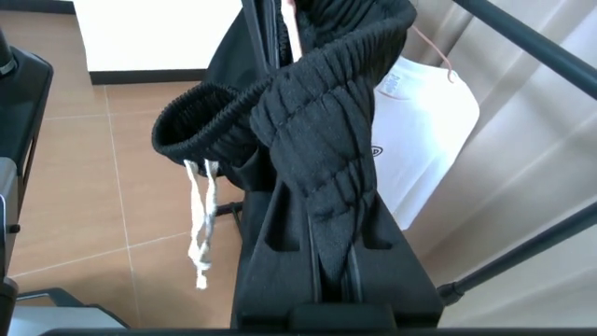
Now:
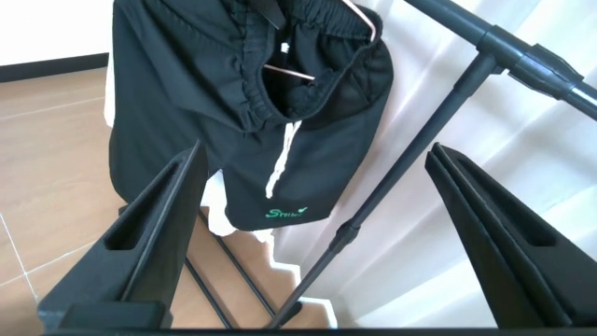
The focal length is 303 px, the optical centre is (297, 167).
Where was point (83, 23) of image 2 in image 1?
[211, 42]
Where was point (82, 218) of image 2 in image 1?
[177, 210]
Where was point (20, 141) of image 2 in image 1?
[145, 133]
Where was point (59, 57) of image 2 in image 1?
[186, 67]
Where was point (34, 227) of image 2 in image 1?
[141, 208]
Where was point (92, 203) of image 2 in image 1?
[187, 199]
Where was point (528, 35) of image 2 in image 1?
out of view
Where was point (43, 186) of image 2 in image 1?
[154, 175]
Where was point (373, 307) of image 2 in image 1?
out of view
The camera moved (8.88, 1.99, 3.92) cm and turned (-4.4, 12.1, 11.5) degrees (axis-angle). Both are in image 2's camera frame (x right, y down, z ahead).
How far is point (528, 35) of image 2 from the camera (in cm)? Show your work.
Same point in image 1: out of view, so can't triangulate
Depth by eye ≈ 47.2 cm
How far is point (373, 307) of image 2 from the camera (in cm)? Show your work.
Same point in image 1: out of view, so can't triangulate
Depth by eye ≈ 103.6 cm
